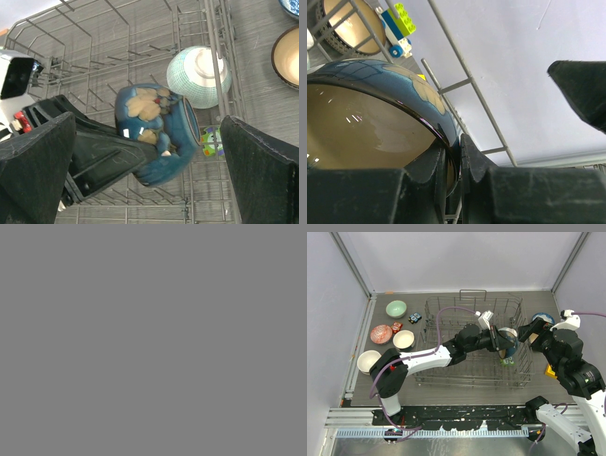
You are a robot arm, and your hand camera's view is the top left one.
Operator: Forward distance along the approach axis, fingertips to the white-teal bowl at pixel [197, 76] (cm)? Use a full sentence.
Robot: In the pointing direction, the distance still to close between the jaws and the white-teal bowl at pixel [197, 76] is 18 cm.
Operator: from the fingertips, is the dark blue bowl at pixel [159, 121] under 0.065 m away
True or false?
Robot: False.
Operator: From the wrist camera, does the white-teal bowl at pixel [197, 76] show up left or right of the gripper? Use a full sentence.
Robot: Aligning the TCP with the white-teal bowl at pixel [197, 76] requires a shift to the right.
